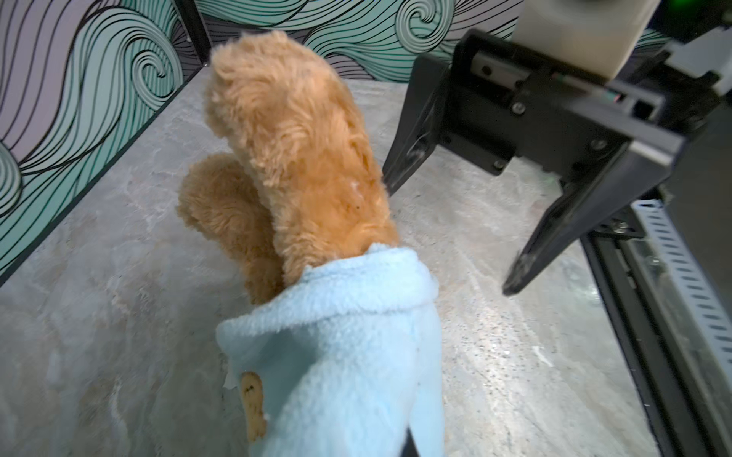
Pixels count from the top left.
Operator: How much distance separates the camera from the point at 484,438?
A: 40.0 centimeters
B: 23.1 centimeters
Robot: B
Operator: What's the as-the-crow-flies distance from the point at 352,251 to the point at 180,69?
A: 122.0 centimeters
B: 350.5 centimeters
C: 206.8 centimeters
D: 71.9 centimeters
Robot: D
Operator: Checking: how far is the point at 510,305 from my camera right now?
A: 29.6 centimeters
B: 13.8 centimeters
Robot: A
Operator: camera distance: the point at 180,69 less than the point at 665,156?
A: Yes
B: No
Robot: B
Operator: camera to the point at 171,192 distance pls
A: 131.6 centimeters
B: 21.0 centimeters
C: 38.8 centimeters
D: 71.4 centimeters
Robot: C
